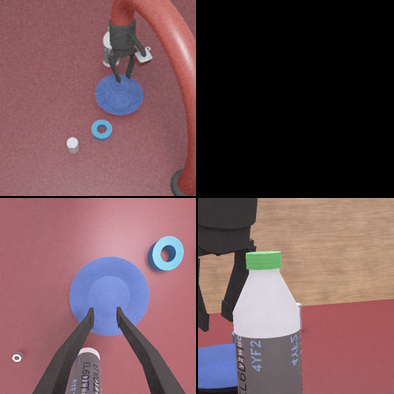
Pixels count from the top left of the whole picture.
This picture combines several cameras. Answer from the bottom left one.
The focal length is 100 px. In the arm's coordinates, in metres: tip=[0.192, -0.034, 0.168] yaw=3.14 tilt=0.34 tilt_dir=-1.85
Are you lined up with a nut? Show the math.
Nut: pixel (17, 358)
Spot straight below the gripper: (101, 301)
Offset right in the picture ≈ -0.191 m
Offset up in the picture ≈ -0.116 m
Picture right, in the arm's axes = (cos(yaw), sin(yaw)) = (cos(3.14), sin(3.14)) = (-1.000, 0.002)
Picture up, in the arm's axes = (-sin(yaw), cos(yaw)) = (-0.002, -1.000)
Move = offset right × picture right + offset up × picture up = -0.191 × (-1.000, 0.002) + (-0.116) × (-0.002, -1.000) = (0.191, 0.116) m
Goal = tip + move = (0.192, -0.034) + (0.191, 0.116) = (0.383, 0.082) m
Length of the move = √(0.191² + 0.116²) = 0.223 m
Lined up (within 0.02 m)? 0.223 ≥ 0.02, so no
